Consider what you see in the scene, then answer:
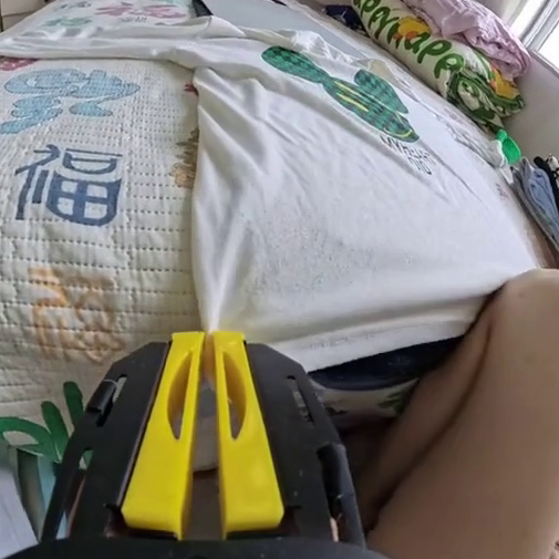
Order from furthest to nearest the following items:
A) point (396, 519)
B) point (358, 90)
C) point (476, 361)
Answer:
point (358, 90) > point (476, 361) > point (396, 519)

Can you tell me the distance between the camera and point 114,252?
27.8 cm

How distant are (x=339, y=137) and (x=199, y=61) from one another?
0.331 m

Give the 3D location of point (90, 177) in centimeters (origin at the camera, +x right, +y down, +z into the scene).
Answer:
(-20.9, -12.6, 30.6)

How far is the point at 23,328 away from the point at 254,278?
0.787 feet

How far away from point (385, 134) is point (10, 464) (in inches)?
39.48

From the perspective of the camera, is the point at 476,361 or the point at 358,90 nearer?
the point at 476,361

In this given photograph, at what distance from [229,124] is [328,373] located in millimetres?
375

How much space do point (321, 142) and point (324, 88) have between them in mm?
309

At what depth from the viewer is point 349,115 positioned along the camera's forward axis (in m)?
0.640

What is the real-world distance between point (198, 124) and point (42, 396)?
45.5 cm

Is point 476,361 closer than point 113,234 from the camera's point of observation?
No

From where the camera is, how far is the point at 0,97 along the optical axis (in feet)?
1.110

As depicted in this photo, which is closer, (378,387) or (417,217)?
(378,387)

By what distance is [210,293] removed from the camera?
294 mm

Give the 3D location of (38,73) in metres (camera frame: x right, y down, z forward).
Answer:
(-0.438, -0.442, 0.422)

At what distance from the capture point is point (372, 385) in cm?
39.0

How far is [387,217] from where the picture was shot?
45.8cm

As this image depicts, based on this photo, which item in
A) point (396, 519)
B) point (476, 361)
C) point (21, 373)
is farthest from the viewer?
point (476, 361)

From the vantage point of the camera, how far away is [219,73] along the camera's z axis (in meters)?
0.563

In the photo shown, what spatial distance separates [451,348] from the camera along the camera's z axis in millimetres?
493

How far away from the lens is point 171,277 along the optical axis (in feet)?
0.983

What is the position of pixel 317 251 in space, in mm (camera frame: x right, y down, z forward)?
(44, -32, 360)
